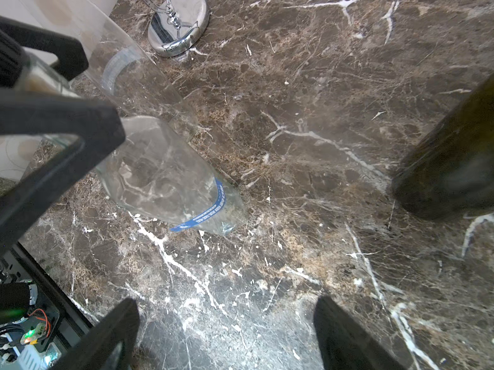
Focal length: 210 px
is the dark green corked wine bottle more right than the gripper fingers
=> yes
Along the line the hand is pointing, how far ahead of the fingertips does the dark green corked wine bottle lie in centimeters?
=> 7.3 centimeters
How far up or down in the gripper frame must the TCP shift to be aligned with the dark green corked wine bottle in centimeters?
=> 3.2 centimeters up
